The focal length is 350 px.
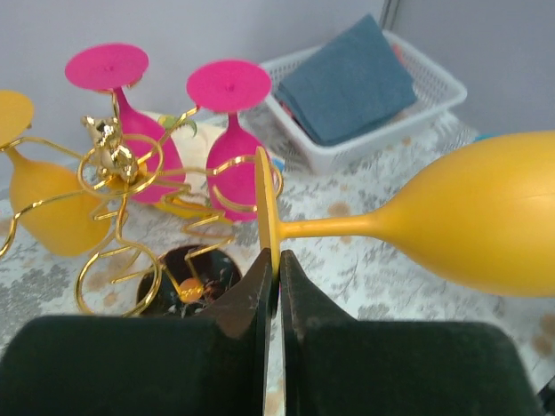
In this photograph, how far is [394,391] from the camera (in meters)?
0.030

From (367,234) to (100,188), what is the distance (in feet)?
0.690

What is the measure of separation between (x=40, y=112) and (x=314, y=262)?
0.514 metres

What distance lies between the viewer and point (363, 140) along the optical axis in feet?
1.826

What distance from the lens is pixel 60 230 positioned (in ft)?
1.165

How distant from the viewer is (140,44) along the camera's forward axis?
1.911 ft

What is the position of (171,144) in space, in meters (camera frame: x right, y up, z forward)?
(-0.127, 0.076, 0.414)

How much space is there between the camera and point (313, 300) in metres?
0.089

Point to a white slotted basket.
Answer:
(350, 155)

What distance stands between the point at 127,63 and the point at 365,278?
16.62 inches

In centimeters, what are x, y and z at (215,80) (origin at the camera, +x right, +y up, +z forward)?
(-5.6, 11.5, 31.2)

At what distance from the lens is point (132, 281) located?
52.3 cm

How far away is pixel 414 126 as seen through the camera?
0.650 meters

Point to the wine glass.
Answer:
(493, 217)

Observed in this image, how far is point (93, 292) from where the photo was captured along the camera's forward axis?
0.511 metres

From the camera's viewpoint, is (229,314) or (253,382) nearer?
(253,382)

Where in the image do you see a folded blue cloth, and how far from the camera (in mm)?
[346, 79], 669 mm

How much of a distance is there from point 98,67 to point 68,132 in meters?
0.367

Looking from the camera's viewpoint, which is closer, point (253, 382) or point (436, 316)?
point (253, 382)

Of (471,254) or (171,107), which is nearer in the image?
(471,254)
